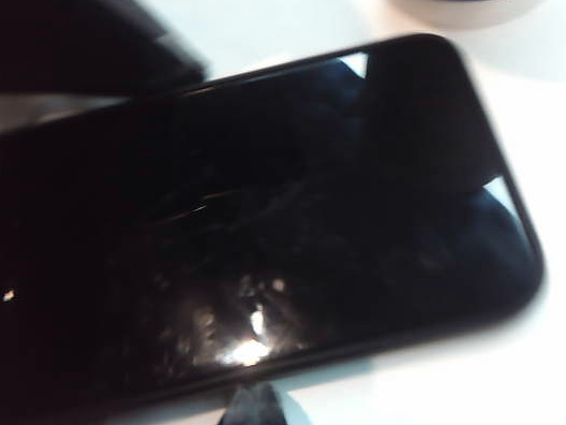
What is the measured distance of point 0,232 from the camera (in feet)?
0.410

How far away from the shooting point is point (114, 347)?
109 millimetres

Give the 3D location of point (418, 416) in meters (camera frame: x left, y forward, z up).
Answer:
(-0.028, 0.100, -0.042)

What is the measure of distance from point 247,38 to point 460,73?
0.069 meters

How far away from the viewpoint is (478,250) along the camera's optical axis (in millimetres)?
103

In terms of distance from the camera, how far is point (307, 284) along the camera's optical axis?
107 mm

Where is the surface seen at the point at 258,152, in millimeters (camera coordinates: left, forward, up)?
(6, 121, 15)

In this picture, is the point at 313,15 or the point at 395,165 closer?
the point at 395,165

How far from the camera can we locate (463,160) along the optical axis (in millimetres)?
112

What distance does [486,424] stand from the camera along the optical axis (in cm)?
9.7

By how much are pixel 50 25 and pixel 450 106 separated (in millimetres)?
96

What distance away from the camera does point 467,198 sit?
10.8cm

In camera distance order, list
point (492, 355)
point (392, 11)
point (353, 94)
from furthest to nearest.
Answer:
point (392, 11) > point (353, 94) > point (492, 355)

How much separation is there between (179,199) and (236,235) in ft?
0.060

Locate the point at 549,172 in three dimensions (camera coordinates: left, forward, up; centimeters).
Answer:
(-6.3, 11.4, 1.0)

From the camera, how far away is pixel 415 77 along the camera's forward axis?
0.123 m

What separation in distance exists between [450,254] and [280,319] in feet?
0.128

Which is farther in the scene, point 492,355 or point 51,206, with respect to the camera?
point 51,206

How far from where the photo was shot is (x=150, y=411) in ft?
0.360

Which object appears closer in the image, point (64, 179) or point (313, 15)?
point (64, 179)

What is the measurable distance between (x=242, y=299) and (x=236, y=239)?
0.55 inches

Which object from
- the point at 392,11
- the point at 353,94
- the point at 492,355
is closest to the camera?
the point at 492,355

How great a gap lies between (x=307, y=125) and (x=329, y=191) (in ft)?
0.064
